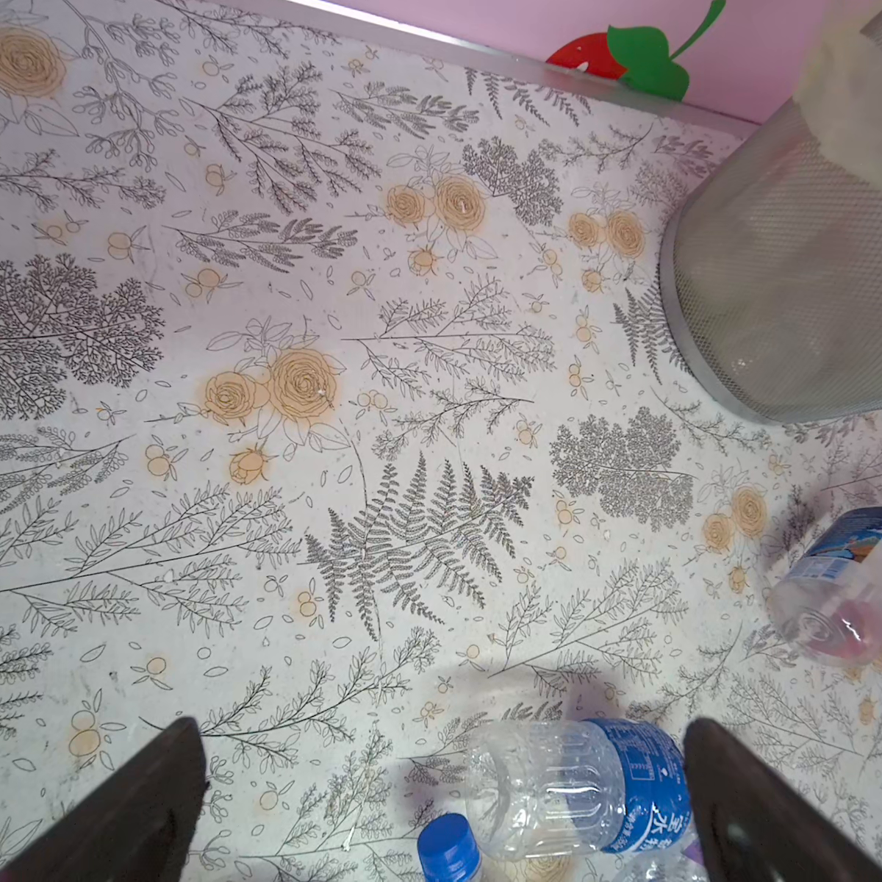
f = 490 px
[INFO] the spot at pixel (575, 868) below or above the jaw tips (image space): Below
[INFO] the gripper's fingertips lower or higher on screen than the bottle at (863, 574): Lower
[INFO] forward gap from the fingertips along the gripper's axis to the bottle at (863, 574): 8.7 inches
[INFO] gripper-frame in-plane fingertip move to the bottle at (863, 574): Right 11.7 inches, down 5.7 inches
